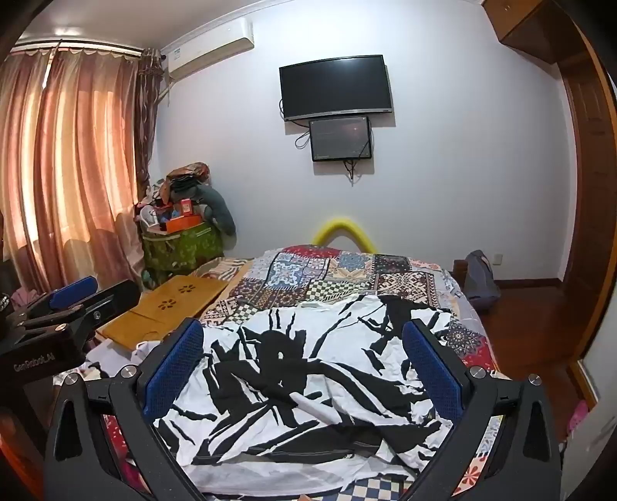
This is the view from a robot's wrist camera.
whats closer to the camera the grey bag seen at x=478, y=281 or the spot at pixel x=119, y=197 The grey bag seen at x=478, y=281 is the nearer one.
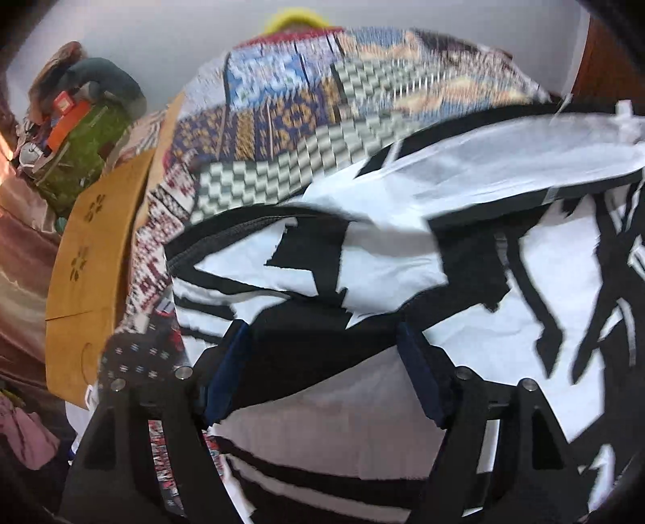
whats closer to the camera the spot at pixel x=493, y=94 or the black-and-white patterned garment seen at x=464, y=331 The black-and-white patterned garment seen at x=464, y=331 is the nearer one.
